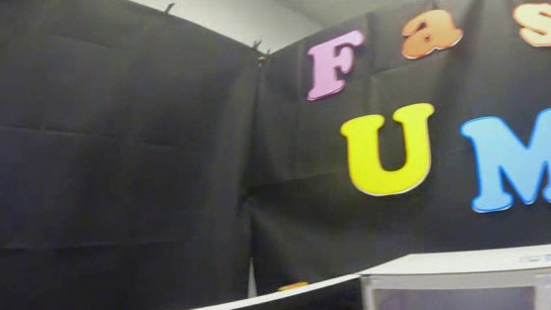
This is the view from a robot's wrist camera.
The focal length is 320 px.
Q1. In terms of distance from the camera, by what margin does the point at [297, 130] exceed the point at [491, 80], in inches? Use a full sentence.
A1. With the point at [491, 80] set to zero depth, the point at [297, 130] sits at 19.3 inches.

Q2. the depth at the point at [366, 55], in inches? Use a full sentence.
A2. The scene depth at the point at [366, 55] is 45.8 inches.

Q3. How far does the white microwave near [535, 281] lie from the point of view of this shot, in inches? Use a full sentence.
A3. The camera is separated from the white microwave near [535, 281] by 11.0 inches.

